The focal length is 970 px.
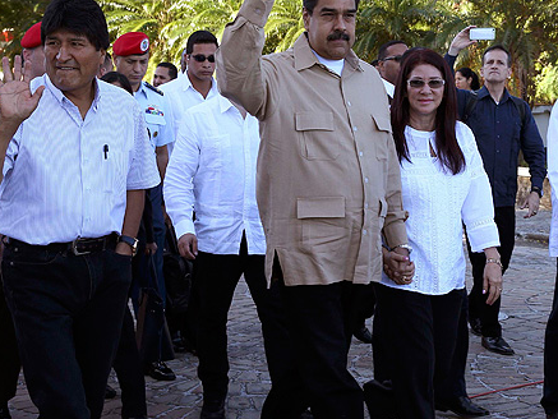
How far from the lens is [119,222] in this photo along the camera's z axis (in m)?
3.90

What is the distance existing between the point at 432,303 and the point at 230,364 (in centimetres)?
257

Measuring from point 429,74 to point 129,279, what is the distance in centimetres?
172

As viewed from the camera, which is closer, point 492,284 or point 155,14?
point 492,284

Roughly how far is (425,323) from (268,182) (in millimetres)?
980

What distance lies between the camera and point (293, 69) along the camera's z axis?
397cm

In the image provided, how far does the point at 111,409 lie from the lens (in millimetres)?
5665

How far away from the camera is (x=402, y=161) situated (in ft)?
14.8

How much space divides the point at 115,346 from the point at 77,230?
20.8 inches

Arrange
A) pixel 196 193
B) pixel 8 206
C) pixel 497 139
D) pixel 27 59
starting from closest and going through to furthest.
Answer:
1. pixel 8 206
2. pixel 27 59
3. pixel 196 193
4. pixel 497 139

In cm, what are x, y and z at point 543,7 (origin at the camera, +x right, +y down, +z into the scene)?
(633, -485, 2325)

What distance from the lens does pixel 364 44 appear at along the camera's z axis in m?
25.7

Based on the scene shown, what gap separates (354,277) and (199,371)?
6.00ft

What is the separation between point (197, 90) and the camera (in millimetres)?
6903

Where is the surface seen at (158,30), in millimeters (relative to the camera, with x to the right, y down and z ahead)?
(-3751, -5607, 30272)

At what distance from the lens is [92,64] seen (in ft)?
12.2

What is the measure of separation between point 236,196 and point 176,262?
1.31 metres

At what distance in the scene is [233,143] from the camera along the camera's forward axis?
18.5 feet

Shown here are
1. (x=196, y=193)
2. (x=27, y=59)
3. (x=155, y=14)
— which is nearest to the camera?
(x=27, y=59)

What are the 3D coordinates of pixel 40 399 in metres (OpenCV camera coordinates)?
(-0.87, 0.69, 3.54)

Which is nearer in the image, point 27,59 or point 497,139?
point 27,59

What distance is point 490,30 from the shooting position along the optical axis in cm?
668

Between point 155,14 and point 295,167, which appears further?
point 155,14
